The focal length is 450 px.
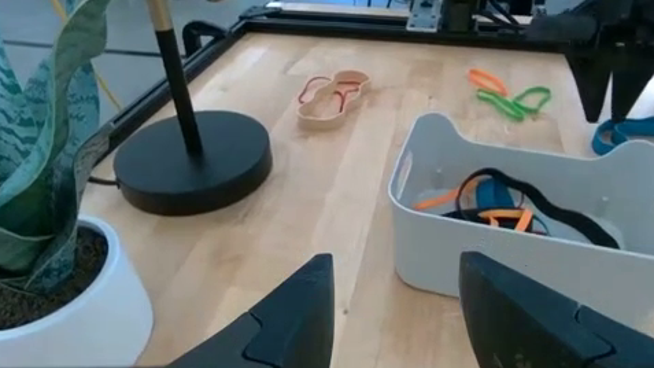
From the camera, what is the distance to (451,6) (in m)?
0.70

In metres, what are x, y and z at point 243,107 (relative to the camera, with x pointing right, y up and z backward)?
(-0.105, 0.097, -0.573)

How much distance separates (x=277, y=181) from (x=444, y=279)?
0.20 metres

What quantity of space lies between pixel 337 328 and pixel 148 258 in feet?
0.56

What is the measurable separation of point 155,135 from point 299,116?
6.23 inches

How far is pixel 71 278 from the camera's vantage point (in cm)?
27.7

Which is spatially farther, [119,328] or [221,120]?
[221,120]

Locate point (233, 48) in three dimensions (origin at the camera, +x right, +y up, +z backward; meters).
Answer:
(-0.149, 0.218, -0.728)

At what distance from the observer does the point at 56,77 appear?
0.17 metres

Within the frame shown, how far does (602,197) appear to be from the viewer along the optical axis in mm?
365

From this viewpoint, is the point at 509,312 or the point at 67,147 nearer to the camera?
the point at 509,312

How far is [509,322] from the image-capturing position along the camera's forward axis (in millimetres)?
77

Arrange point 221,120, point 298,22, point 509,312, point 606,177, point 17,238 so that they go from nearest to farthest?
point 509,312 < point 17,238 < point 606,177 < point 221,120 < point 298,22

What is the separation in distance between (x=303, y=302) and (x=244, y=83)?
586 mm

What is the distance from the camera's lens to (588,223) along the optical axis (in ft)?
1.18

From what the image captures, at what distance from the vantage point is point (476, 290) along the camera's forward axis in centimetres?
9.2

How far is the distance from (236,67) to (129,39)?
2.88 metres

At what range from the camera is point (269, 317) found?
0.236 feet

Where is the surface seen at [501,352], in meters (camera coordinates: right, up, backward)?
(0.033, -0.031, -0.081)

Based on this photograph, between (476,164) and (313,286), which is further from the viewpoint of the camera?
(476,164)

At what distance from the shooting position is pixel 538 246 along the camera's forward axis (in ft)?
0.87

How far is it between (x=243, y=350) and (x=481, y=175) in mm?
364

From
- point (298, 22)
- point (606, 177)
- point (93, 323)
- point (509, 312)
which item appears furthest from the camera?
point (298, 22)
